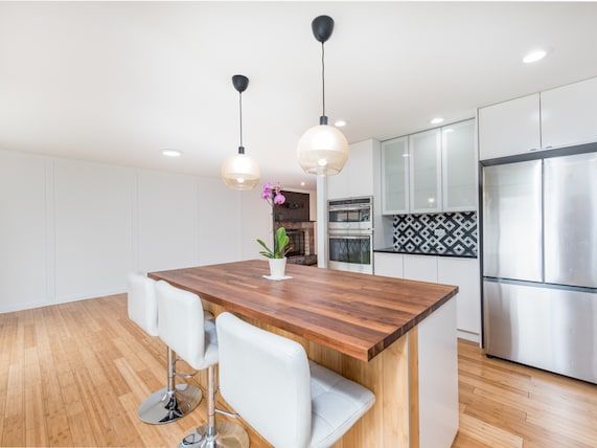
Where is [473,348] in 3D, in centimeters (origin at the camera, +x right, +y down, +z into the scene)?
(171, 122, 286)

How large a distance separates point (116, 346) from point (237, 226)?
4.15 metres

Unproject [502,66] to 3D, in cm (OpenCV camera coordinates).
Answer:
(146, -113, 208)

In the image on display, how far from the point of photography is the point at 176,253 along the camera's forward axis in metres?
5.72

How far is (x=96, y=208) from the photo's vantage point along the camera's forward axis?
4.71m

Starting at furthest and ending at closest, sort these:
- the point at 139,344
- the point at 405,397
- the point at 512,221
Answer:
the point at 139,344, the point at 512,221, the point at 405,397

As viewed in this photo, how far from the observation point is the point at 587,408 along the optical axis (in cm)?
197

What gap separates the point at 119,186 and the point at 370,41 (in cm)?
482

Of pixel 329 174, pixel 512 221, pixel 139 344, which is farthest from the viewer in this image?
pixel 139 344

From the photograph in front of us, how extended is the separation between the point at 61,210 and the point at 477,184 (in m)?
5.66

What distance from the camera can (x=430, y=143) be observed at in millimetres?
3345

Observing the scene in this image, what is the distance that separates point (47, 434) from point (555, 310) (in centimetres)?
371

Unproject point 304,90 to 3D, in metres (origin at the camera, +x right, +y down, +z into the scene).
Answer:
(0.05, -1.08, 2.34)

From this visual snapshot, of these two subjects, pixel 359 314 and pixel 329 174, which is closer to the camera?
pixel 359 314

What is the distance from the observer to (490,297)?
8.62ft

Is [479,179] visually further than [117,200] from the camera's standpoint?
No

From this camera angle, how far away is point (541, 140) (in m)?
2.46

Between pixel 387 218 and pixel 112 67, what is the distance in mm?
3302

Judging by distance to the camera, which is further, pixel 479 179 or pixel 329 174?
pixel 479 179

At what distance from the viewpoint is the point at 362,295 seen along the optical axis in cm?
155

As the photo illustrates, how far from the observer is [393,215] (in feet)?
12.7

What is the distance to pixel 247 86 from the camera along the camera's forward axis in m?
2.23

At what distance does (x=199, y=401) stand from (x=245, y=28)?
250cm
